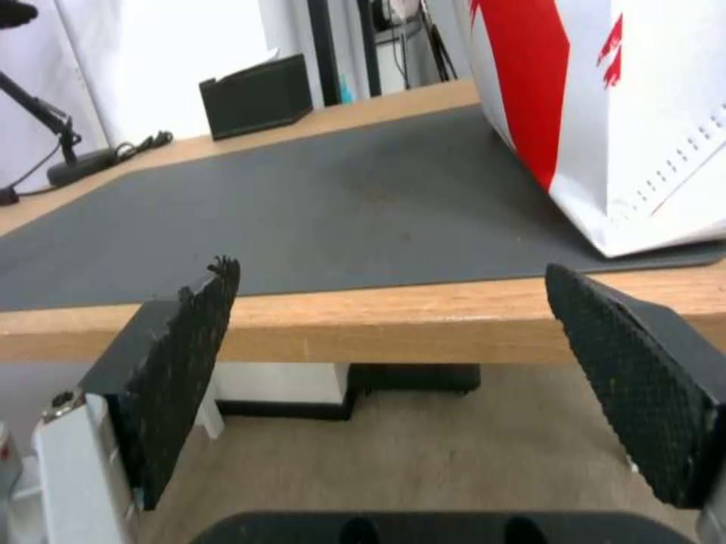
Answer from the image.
[request] How far away from the viewer does the spot at pixel (696,396) sit?
[reply] ~71 millimetres
[request] Estimate the true distance between the spot at pixel (107,450) and the spot at pixel (657,391).
[reply] ~111 millimetres
[request] Along the camera's viewing axis, how much farther is the spot at pixel (454,145) than the spot at pixel (657,391)?
[reply] ~359 millimetres
[request] Distance, the spot at pixel (119,316) to the spot at pixel (696,396)?
[reply] ~349 millimetres
[request] What is the distance between the camera and the spot at pixel (73,273)?
[reply] ~389 millimetres
